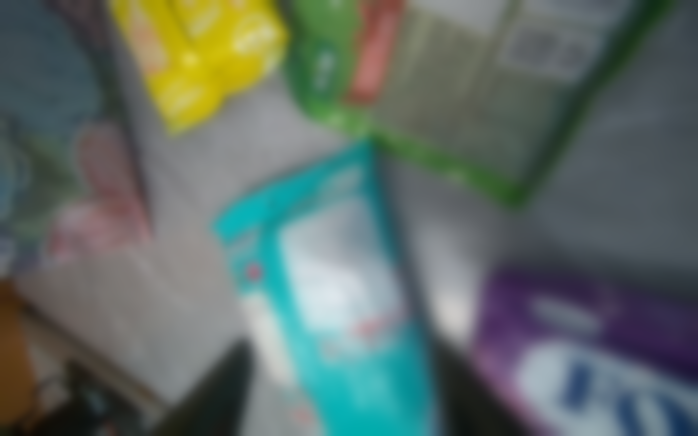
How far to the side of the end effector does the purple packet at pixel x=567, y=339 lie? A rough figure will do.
4 inches to the right
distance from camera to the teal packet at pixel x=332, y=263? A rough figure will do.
roughly 5 inches
